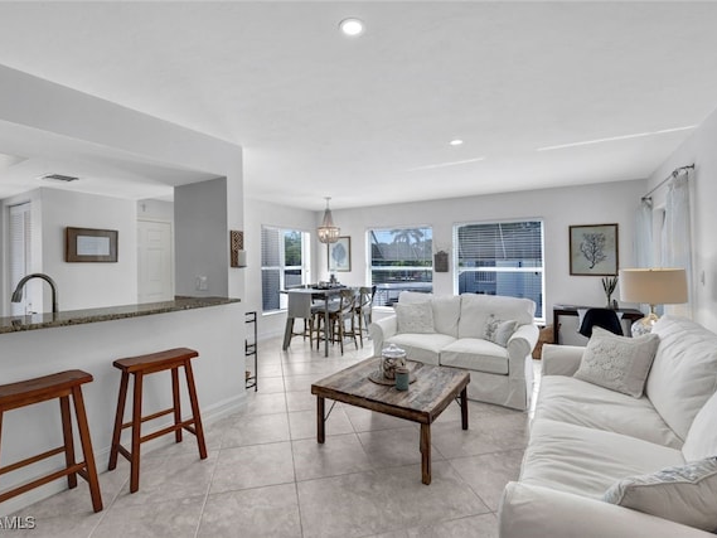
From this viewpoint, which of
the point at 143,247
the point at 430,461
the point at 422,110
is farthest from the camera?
the point at 143,247

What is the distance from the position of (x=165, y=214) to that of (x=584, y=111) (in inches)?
204

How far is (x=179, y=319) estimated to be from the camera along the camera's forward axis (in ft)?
9.25

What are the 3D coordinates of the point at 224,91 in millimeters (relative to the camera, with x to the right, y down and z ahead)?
(-831, -1103, 2246)

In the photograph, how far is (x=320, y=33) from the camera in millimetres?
1713

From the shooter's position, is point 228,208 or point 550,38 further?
point 228,208

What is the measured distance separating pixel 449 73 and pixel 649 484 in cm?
205

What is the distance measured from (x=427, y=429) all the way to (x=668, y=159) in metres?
3.88

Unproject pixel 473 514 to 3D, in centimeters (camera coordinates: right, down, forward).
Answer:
(59, 128, 190)

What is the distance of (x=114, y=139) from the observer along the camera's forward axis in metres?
2.38

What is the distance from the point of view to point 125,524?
5.99 feet

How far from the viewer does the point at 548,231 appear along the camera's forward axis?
17.7 ft

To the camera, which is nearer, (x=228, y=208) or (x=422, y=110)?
(x=422, y=110)

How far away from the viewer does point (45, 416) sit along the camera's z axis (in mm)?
2070

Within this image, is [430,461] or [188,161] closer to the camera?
[430,461]

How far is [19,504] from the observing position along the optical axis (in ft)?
6.37

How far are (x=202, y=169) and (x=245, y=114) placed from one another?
2.19ft

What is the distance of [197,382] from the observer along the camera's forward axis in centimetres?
294

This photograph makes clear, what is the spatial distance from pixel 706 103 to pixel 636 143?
84 centimetres

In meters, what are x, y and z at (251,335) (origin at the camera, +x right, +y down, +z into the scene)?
(-1.72, 1.07, 5.80)

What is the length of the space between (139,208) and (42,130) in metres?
3.10

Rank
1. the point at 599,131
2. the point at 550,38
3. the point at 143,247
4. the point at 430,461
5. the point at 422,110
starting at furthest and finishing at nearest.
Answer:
the point at 143,247 > the point at 599,131 > the point at 422,110 > the point at 430,461 > the point at 550,38

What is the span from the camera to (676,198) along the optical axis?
3.22 metres
